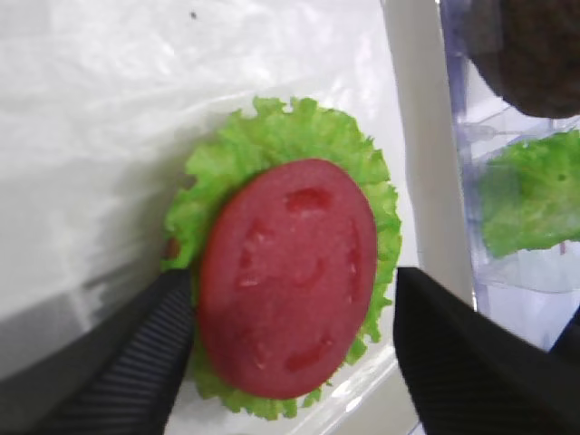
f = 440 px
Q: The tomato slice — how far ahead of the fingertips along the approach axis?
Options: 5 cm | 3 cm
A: 3 cm
